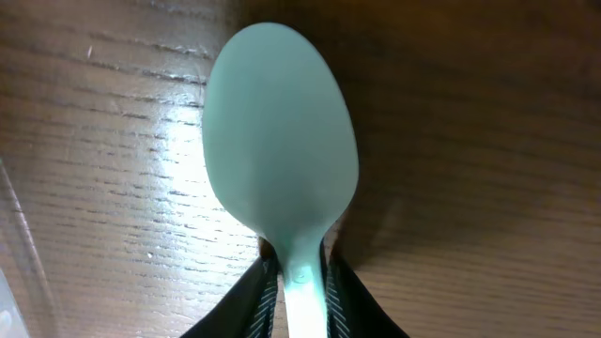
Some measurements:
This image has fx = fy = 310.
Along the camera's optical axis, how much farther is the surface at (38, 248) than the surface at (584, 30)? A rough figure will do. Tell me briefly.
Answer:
About 3 centimetres further away.
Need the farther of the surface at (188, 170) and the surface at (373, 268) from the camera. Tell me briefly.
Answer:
The surface at (373, 268) is further.
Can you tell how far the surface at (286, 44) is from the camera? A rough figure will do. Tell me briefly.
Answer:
The depth is 6 centimetres.
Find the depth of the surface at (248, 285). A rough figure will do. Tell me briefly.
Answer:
It's roughly 7 centimetres from the lens.
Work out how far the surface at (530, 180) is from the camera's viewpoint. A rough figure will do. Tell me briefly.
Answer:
I'd say 8 centimetres.
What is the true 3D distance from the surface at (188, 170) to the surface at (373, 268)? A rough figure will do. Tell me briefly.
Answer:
Roughly 6 centimetres.
